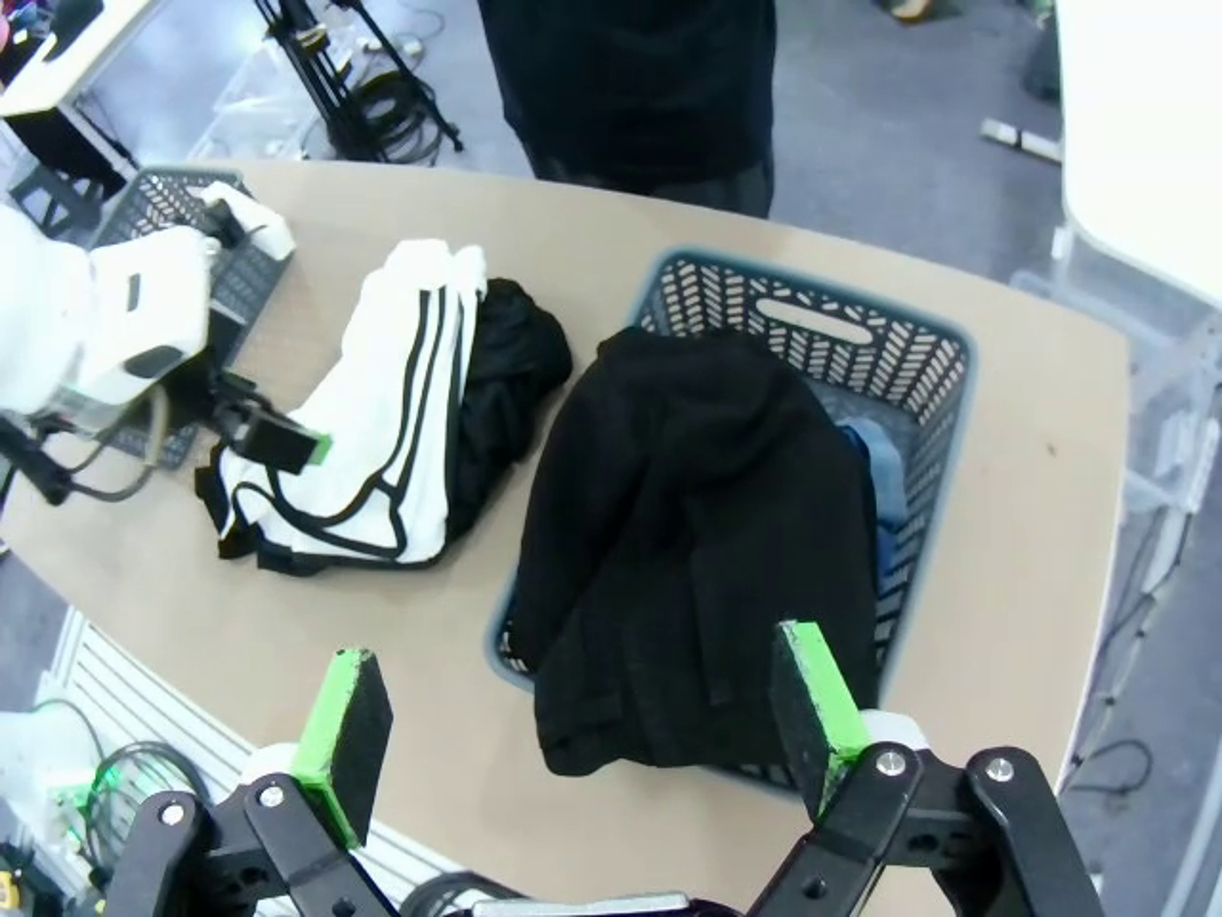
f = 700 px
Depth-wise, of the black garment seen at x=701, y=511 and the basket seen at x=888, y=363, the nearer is the black garment.
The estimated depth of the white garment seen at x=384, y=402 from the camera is 0.533 meters.
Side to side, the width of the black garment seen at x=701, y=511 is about 0.192 meters.
